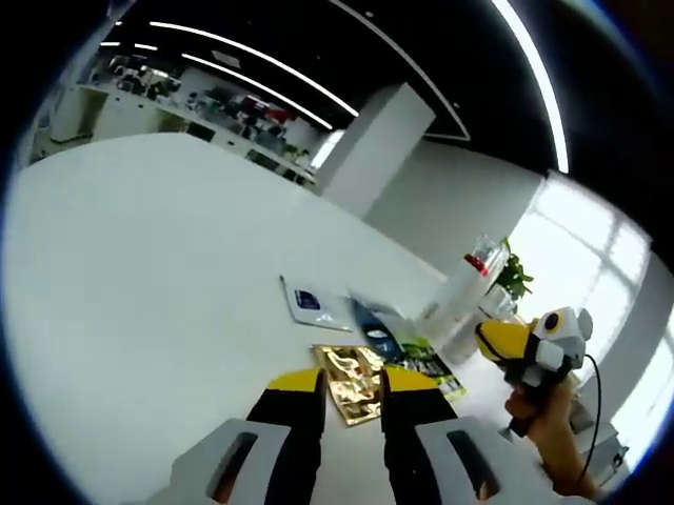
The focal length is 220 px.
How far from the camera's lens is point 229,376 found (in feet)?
0.298

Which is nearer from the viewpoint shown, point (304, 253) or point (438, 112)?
point (304, 253)

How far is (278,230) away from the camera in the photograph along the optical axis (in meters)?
0.303

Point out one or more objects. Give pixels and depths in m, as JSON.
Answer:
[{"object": "gold sachet", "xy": [354, 382], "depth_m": 0.139}]

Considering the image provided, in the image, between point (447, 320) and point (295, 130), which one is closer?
point (447, 320)

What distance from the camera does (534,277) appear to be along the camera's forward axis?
171.2cm

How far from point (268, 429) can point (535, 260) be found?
2.619 meters

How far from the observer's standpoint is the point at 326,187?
8.382 feet

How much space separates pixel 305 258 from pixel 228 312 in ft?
0.527

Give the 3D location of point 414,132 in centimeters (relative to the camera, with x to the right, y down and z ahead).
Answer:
(89.8, -181.7, 253.7)

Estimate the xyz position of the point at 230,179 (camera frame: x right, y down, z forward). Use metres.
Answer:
(-0.236, -0.174, 0.378)

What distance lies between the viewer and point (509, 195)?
2088mm

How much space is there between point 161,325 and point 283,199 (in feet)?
1.506

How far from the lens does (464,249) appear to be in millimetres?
2384

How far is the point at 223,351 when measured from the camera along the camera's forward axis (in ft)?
0.332

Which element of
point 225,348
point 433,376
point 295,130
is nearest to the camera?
point 225,348

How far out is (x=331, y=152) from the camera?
282.7 cm

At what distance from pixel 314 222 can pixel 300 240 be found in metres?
0.156
